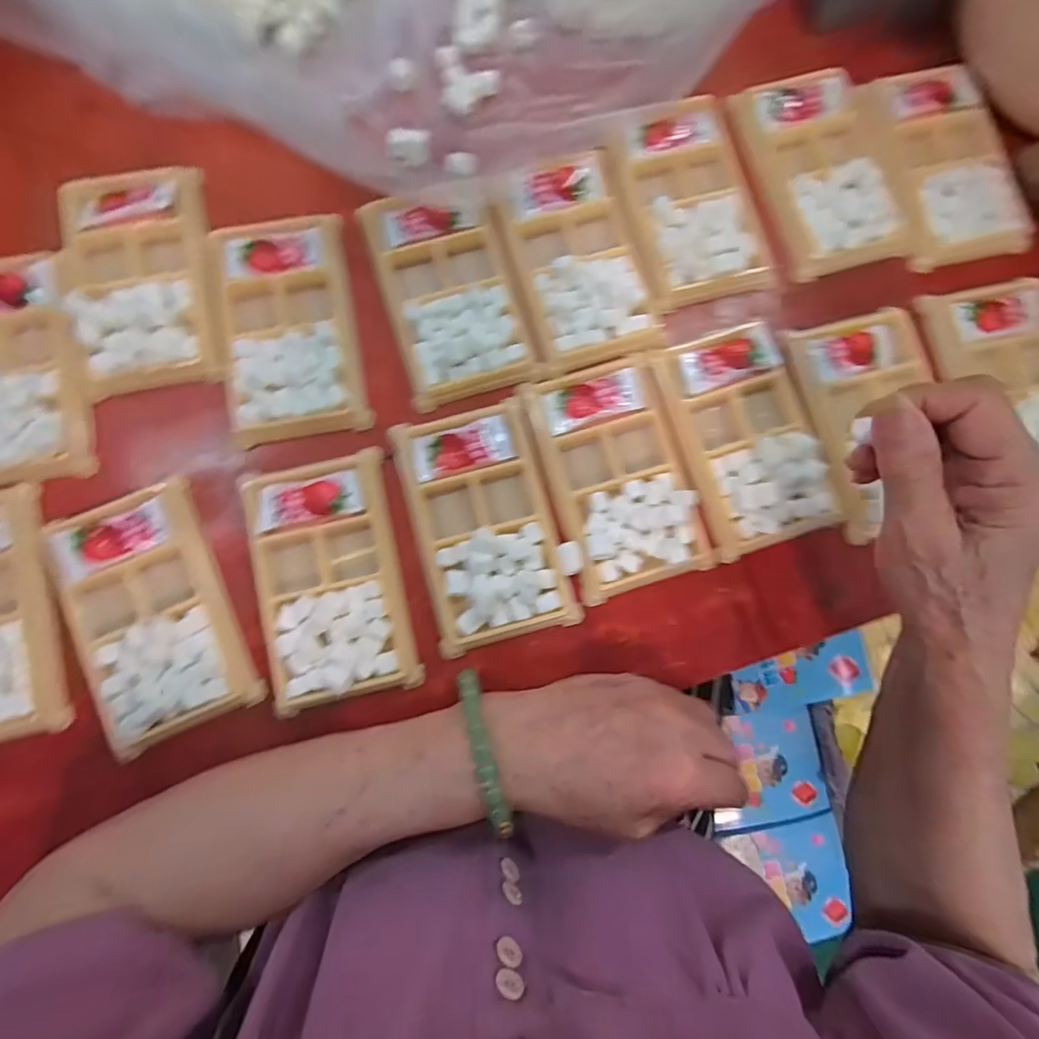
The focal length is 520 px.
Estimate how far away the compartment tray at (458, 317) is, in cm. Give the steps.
Edges: (395, 198), (457, 400)
True size ≈ 12.9 cm
Size in pixels = sqrt((457 - 395)^2 + (400 - 198)^2) = 211 px
Distance from the camera = focal length * true size / size in pixels = 520 * 12.9 / 211 = 31.8 cm
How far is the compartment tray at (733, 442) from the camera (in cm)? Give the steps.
Edges: (707, 335), (781, 542)
True size ≈ 13.1 cm
Size in pixels = sqrt((781 - 707)^2 + (542 - 335)^2) = 220 px
Distance from the camera = focal length * true size / size in pixels = 520 * 13.1 / 220 = 31.0 cm
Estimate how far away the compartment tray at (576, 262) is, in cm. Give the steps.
Edges: (542, 165), (605, 361)
True size ≈ 12.9 cm
Size in pixels = sqrt((605 - 542)^2 + (361 - 165)^2) = 206 px
Distance from the camera = focal length * true size / size in pixels = 520 * 12.9 / 206 = 32.6 cm
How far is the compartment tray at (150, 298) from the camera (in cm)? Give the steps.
Edges: (126, 172), (152, 388)
True size ≈ 12.9 cm
Size in pixels = sqrt((152 - 126)^2 + (388 - 172)^2) = 218 px
Distance from the camera = focal length * true size / size in pixels = 520 * 12.9 / 218 = 30.8 cm
